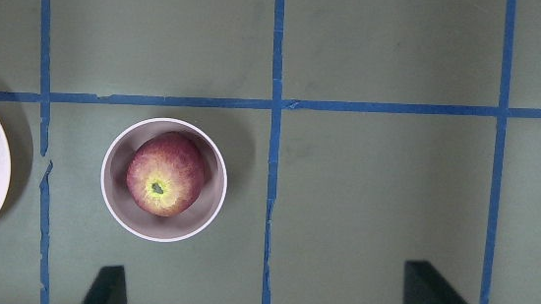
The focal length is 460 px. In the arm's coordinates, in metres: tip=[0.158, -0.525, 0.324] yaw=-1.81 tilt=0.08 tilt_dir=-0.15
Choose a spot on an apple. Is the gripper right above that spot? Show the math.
Apple: at (165, 169)
Where the gripper would land: (245, 156)
Error right in the picture ≈ -0.074 m
Error up in the picture ≈ -0.002 m
Picture right, in the arm's axes = (cos(yaw), sin(yaw)) = (cos(-1.81), sin(-1.81)) = (-0.237, -0.972)
Picture up, in the arm's axes = (-sin(yaw), cos(yaw)) = (0.972, -0.237)
Move = error right × picture right + error up × picture up = -0.074 × (-0.237, -0.972) + (-0.002) × (0.972, -0.237) = (0.016, 0.072) m
Target = tip + move = (0.158, -0.525) + (0.016, 0.072) = (0.174, -0.453) m
Distance to move = √(0.016² + 0.072²) = 0.074 m
Lined up (within 0.02 m)? 0.074 ≥ 0.02, so no
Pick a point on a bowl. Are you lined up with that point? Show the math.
Bowl: at (150, 226)
Where the gripper would land: (245, 156)
Error right in the picture ≈ -0.095 m
Error up in the picture ≈ -0.062 m
Picture right, in the arm's axes = (cos(yaw), sin(yaw)) = (cos(-1.81), sin(-1.81)) = (-0.237, -0.972)
Picture up, in the arm's axes = (-sin(yaw), cos(yaw)) = (0.972, -0.237)
Move = error right × picture right + error up × picture up = -0.095 × (-0.237, -0.972) + (-0.062) × (0.972, -0.237) = (-0.038, 0.107) m
Target = tip + move = (0.158, -0.525) + (-0.038, 0.107) = (0.120, -0.418) m
Distance to move = √((-0.038)² + 0.107²) = 0.114 m
Lined up (within 0.02 m)? 0.114 ≥ 0.02, so no
